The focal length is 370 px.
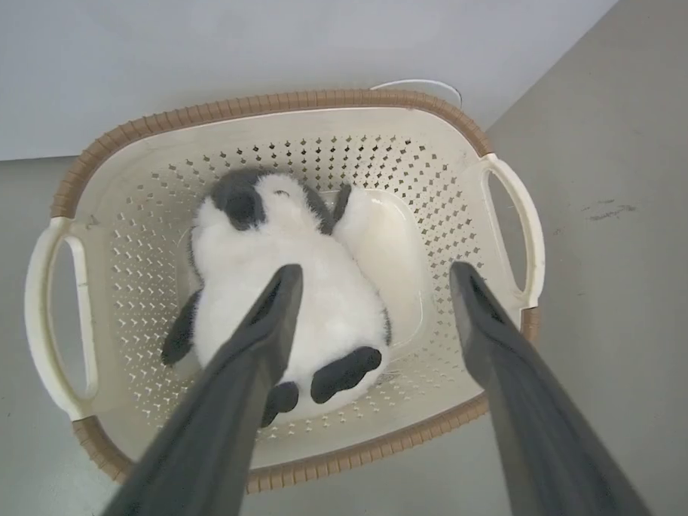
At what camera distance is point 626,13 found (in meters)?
0.49

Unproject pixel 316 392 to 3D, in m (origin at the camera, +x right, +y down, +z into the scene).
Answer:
(-0.019, 0.091, 0.251)

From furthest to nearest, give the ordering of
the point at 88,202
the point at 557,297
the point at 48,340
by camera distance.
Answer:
1. the point at 557,297
2. the point at 88,202
3. the point at 48,340

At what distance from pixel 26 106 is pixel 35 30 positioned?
9.3 centimetres

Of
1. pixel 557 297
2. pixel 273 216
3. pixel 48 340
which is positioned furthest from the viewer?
pixel 557 297

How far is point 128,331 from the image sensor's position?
27.9cm

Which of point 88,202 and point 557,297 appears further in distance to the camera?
point 557,297

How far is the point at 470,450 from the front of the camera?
1.227 feet

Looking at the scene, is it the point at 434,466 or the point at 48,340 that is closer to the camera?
the point at 48,340

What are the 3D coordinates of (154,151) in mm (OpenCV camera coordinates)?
(-130, -73, 263)

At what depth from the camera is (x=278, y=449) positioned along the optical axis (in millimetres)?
240

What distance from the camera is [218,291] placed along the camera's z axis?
274 millimetres

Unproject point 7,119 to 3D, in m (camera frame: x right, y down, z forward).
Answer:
(-0.254, -0.105, 0.289)

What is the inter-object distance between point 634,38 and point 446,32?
1.575 ft

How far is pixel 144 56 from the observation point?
23.3 centimetres

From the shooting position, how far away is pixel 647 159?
0.46 m

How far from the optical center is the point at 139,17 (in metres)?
0.20

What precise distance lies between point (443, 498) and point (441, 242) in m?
0.26

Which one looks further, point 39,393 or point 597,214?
point 597,214

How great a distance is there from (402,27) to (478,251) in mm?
175

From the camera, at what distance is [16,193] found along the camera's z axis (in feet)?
1.25

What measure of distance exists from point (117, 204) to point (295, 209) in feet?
0.40

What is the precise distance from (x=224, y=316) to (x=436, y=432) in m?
0.16
